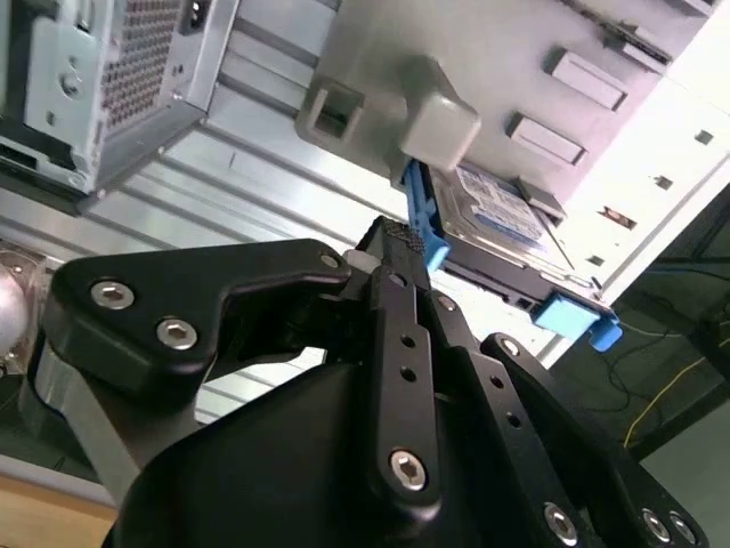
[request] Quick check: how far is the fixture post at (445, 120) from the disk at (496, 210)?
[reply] 9.4cm
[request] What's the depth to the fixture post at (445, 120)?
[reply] 19.4cm
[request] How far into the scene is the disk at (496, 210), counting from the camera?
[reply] 27.2cm
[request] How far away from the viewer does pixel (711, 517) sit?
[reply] 144.8cm
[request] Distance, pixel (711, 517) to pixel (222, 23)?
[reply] 193.0cm
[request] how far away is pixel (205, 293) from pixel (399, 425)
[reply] 4.1cm
